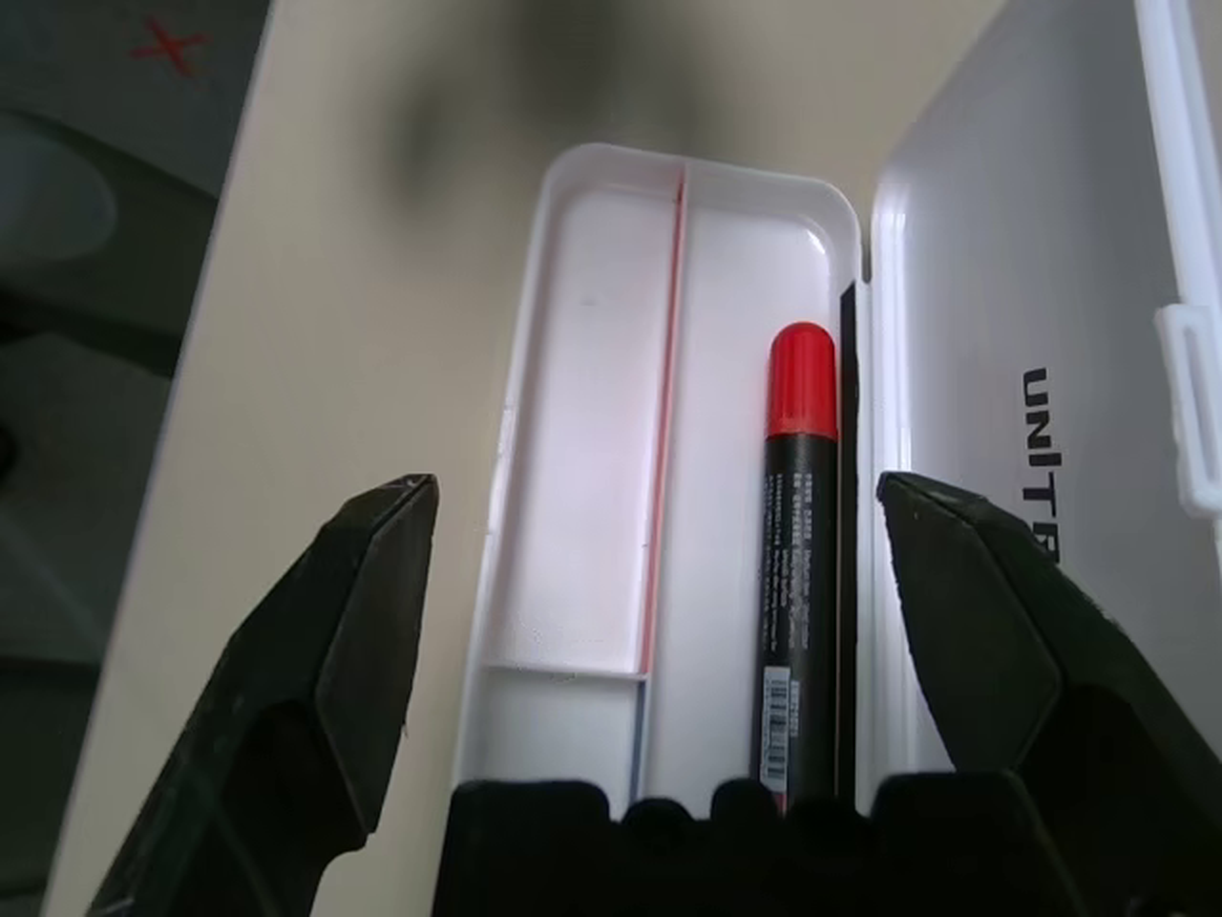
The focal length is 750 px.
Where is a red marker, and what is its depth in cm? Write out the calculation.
Position in the image: (795, 673)
Opposite edges: (762, 565), (834, 567)
Size in the image = sqrt((834 - 762)^2 + (567 - 565)^2) = 72 px
True size: about 1.6 cm
Distance from the camera = focal length * true size / size in the image = 750 * 1.6 / 72 = 16.7 cm
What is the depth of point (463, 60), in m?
0.220
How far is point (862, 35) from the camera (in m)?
0.237
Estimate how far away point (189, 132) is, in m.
1.036
